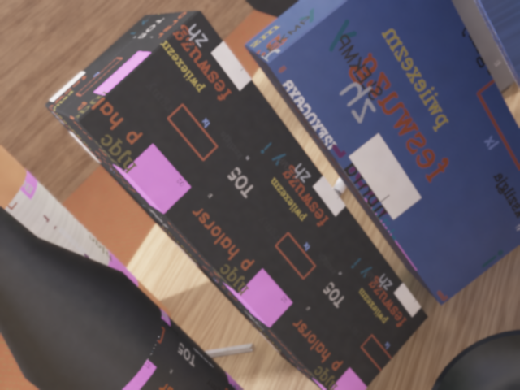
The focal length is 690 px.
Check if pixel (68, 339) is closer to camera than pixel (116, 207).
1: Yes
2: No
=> 1
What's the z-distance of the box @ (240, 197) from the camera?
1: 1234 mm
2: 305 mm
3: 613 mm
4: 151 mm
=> 2
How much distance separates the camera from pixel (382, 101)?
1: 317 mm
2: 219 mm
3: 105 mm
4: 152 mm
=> 1
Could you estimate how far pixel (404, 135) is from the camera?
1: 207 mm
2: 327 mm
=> 2
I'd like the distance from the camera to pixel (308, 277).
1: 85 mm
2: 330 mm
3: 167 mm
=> 2
